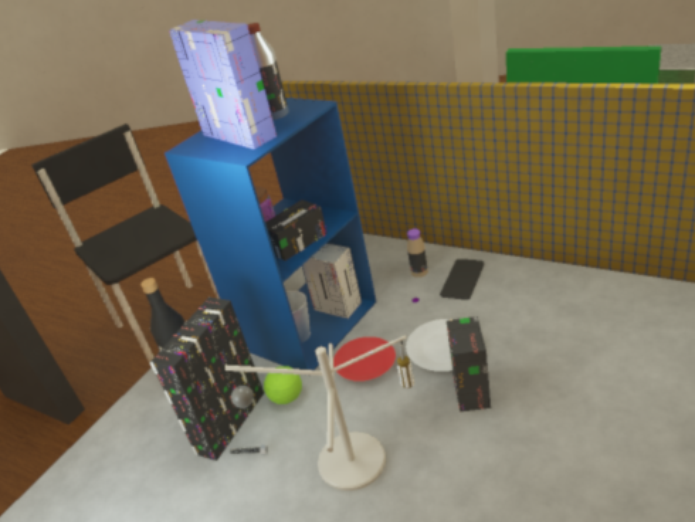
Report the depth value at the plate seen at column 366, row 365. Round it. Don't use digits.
one hundred forty-six centimetres
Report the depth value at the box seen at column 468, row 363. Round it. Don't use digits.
one hundred twenty-three centimetres
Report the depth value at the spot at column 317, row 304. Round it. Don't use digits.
one hundred sixty-four centimetres
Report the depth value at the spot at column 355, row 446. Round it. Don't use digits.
one hundred twenty-seven centimetres
